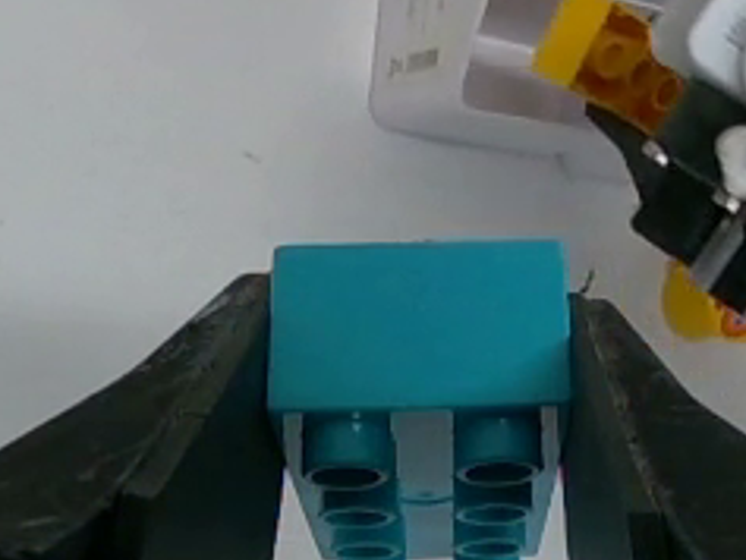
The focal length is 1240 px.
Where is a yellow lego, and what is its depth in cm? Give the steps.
Position in the image: (596, 58)
Edges: (591, 103), (639, 14)
Size in the image = √((639 - 591)² + (103 - 14)²) = 101 px
True size ≈ 3.2 cm
Depth = focal length × true size / size in the image = 1240 × 3.2 / 101 = 39.3 cm
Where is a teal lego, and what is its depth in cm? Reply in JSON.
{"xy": [423, 369], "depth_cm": 12.9}
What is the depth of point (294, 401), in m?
0.127
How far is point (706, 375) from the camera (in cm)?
58.6
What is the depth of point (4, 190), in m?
0.421
